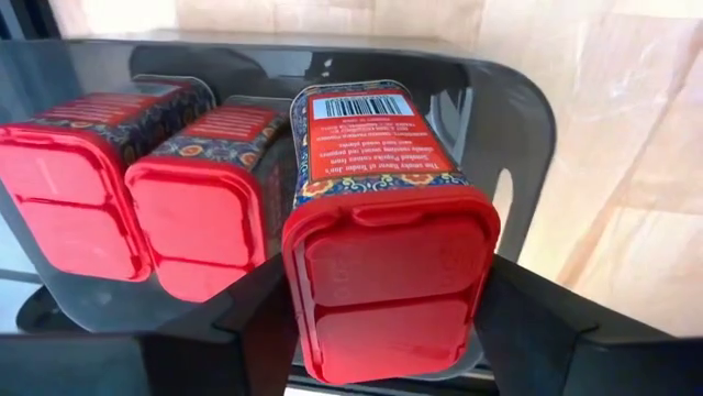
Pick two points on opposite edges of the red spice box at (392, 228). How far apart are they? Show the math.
True size ≈ 4.4 cm
Opposite edges: (283, 238), (498, 220)
Size in pixels = √((498 - 283)² + (238 - 220)²) = 216 px
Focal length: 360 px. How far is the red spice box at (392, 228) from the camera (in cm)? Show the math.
Depth = focal length · true size / size in pixels = 360 · 4.4 / 216 = 7.3 cm
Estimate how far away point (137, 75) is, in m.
0.17
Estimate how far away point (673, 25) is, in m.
0.14
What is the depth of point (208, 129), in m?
0.13
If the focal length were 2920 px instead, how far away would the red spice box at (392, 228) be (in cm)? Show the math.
Depth = focal length · true size / size in pixels = 2920 · 4.4 / 216 = 59.5 cm
